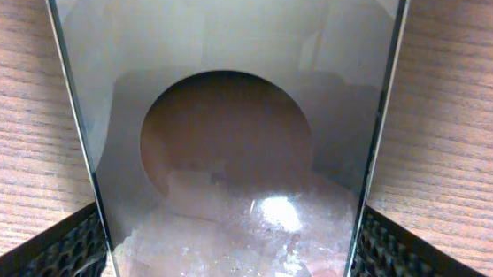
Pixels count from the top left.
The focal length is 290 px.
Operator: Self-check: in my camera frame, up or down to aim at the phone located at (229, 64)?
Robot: up
